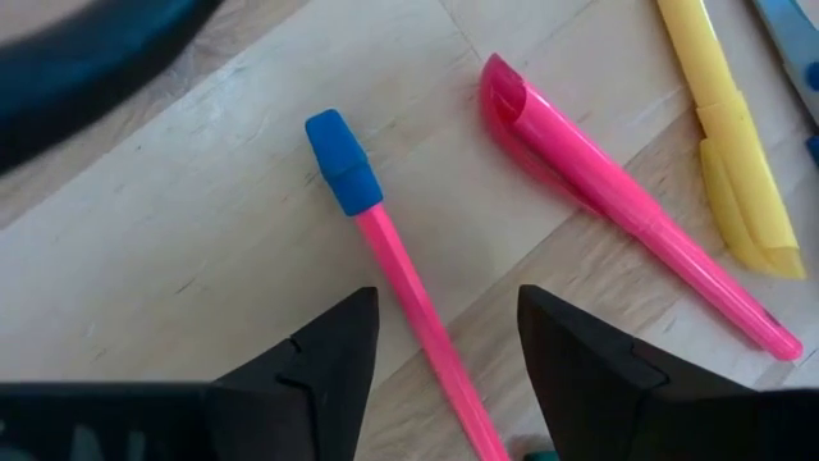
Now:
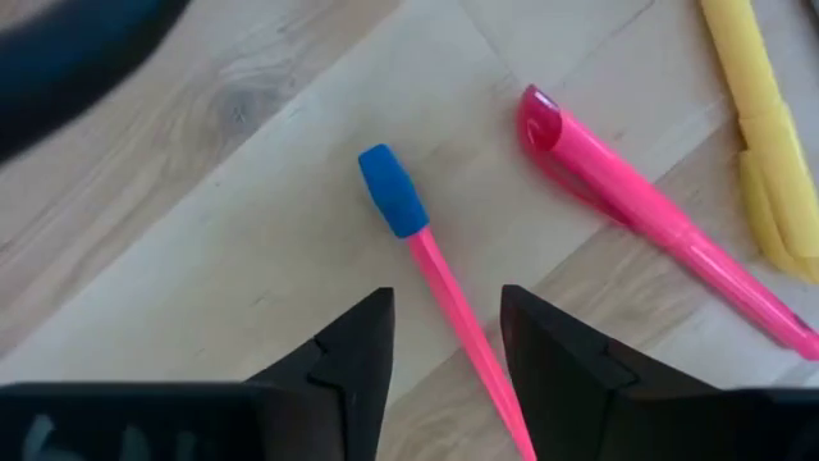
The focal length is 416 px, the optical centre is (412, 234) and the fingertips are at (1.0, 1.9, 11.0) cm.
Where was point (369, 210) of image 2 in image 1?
[315, 186]
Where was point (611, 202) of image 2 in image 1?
[580, 186]
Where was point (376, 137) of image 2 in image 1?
[326, 105]
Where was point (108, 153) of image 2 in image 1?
out of view
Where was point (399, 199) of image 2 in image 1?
[351, 168]
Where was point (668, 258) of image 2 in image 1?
[638, 249]
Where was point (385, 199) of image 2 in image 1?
[335, 169]
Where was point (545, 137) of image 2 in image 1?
[510, 110]
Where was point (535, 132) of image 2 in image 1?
[499, 105]
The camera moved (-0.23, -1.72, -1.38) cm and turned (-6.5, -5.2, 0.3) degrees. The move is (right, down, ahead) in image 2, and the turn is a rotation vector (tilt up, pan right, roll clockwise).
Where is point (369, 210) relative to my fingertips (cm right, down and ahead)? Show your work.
Match in image 1: (315, 186)
Lens distortion: small
With the camera's turn undone = (315, 186) rotated by (6.5, 5.2, -0.3) degrees = (352, 139)
Shift in y = 139 - 210 = -71 px
Pixels from centre = 139 - 234 = -95 px
Depth = (focal length × move down - pixels from centre × move ahead) / shift = (416 × (-1.72) - (-95) × (-1.38)) / (-71) = (-715.52 - 131.1) / (-71) = -846.62 / (-71) = 11.9 cm
Right of the camera = (x - centre x) × depth / focal length = (369 - 412) × 11.9 / 416 = -1.2 cm
Down from the camera = (y - centre y) × depth / focal length = (210 - 234) × 11.9 / 416 = -0.7 cm
From the fingertips = (right, down, depth) - fingertips = (-1.2, -0.7, 11.9) - (1.0, 1.9, 11.0) = (-2.2, -2.6, 0.9) cm
Between the fingers? no
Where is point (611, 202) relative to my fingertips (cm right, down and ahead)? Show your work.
Match in image 1: (580, 186)
Lens distortion: small
With the camera's turn undone = (580, 186) rotated by (6.5, 5.2, -0.3) degrees = (629, 133)
Shift in y = 133 - 202 = -69 px
Pixels from centre = 133 - 234 = -101 px
Depth = (focal length × move down - pixels from centre × move ahead) / shift = (416 × (-1.72) - (-101) × (-1.38)) / (-69) = (-715.52 - 139.38) / (-69) = -854.9 / (-69) = 12.4 cm
Right of the camera = (x - centre x) × depth / focal length = (611 - 412) × 12.4 / 416 = 5.9 cm
Down from the camera = (y - centre y) × depth / focal length = (202 - 234) × 12.4 / 416 = -1.0 cm
From the fingertips = (right, down, depth) - fingertips = (5.9, -1.0, 12.4) - (1.0, 1.9, 11.0) = (4.9, -2.9, 1.4) cm
Between the fingers? no
